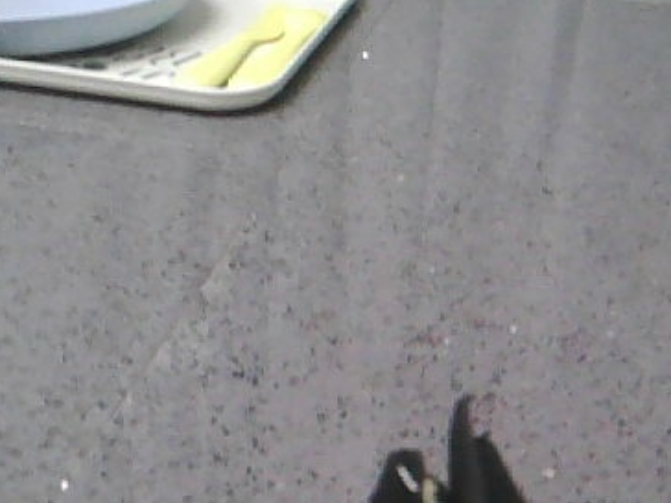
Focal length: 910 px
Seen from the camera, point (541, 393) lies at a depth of 0.283 m.
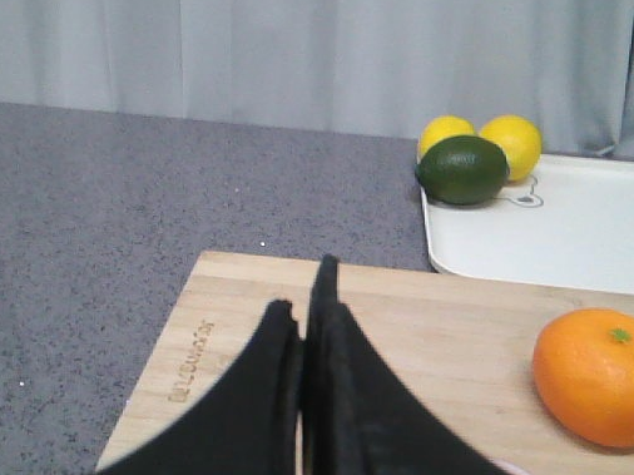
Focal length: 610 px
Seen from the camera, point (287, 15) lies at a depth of 0.700 m.
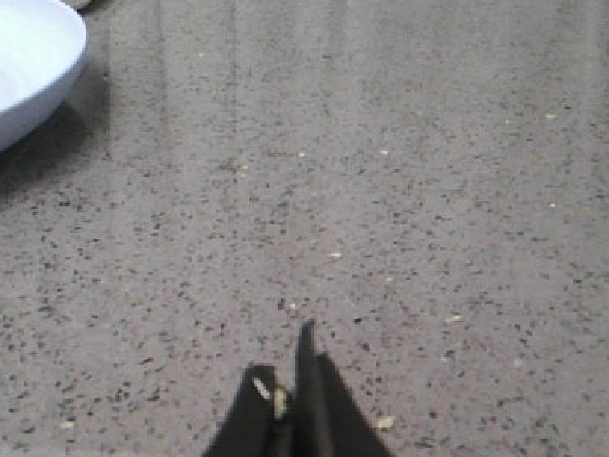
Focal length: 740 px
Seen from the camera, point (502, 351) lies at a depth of 0.211 m.
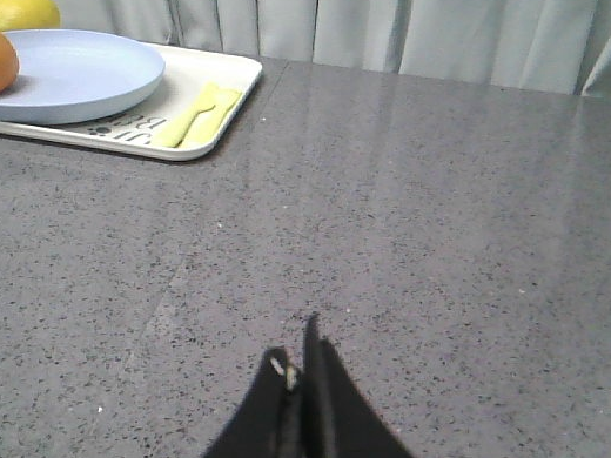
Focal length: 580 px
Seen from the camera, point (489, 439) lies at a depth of 0.286 m.
